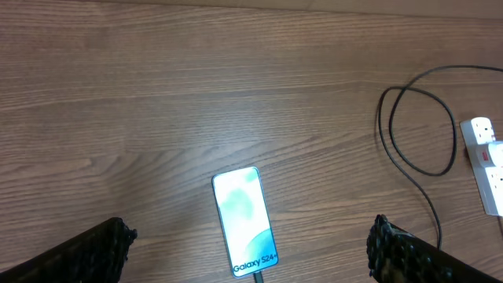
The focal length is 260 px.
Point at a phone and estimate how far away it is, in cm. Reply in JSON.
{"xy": [247, 229], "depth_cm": 39.8}
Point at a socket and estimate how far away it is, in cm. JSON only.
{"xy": [477, 130], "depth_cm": 53.7}
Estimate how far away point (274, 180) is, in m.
0.432
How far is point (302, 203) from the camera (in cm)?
43.7
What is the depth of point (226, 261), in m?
0.391
